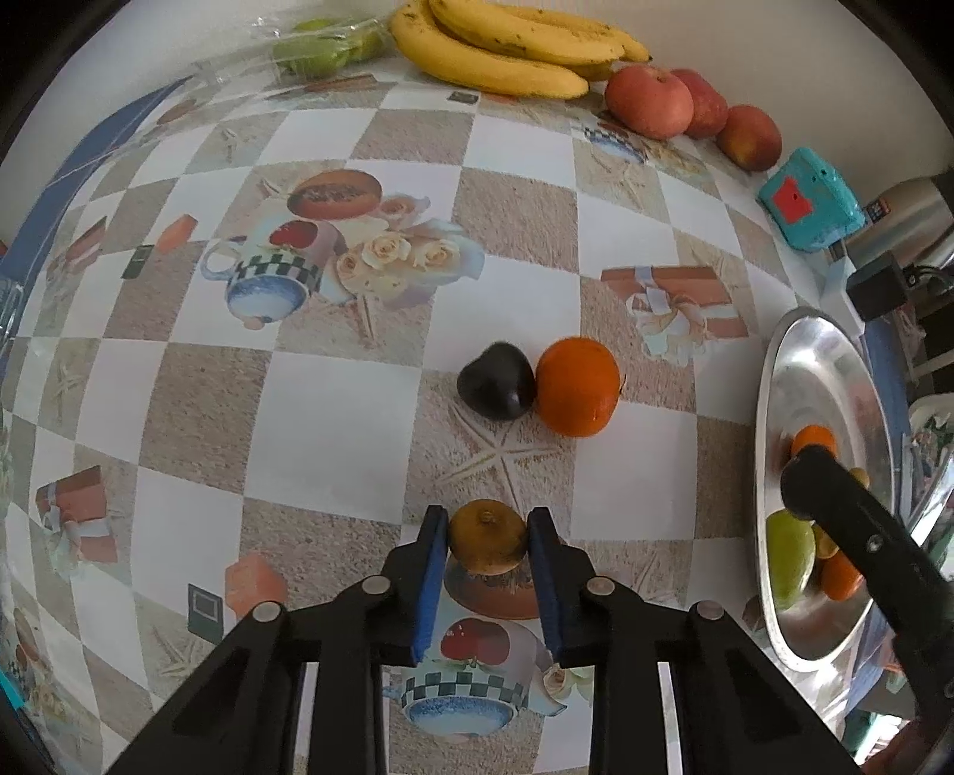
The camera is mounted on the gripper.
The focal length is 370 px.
Edge to edge, how wide is the dark fruit at pixel (498, 386) (m)? Answer: 0.026 m
Grasp planning: width of the orange at pixel (578, 375) (m)? Answer: 0.029 m
Q: distance between the dark fruit at pixel (498, 386) and the steel bowl at pixel (793, 402) (m)? Answer: 0.204 m
Farther one, the steel bowl at pixel (793, 402) or the dark fruit at pixel (498, 386)? Answer: The steel bowl
